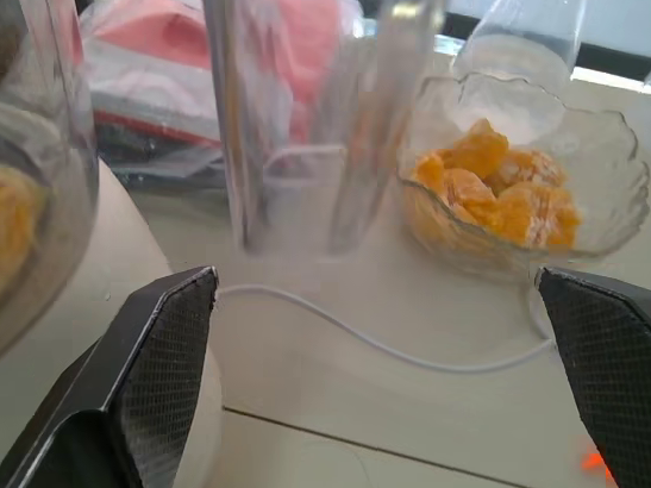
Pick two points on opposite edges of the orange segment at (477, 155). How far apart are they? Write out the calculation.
True size ~ 3.4 cm
Edges: (463, 137), (492, 173)
Size in the image = sqrt((492 - 463)**2 + (173 - 137)**2) = 46 px
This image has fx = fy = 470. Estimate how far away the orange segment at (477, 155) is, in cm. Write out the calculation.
Distance = focal length * true size / size in the image = 470 * 3.4 / 46 = 34.7 cm
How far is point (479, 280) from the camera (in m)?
0.31
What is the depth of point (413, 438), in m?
0.24
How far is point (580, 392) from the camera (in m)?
0.08
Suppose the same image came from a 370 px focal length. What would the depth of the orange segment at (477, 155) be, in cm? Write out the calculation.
Distance = focal length * true size / size in the image = 370 * 3.4 / 46 = 27.3 cm
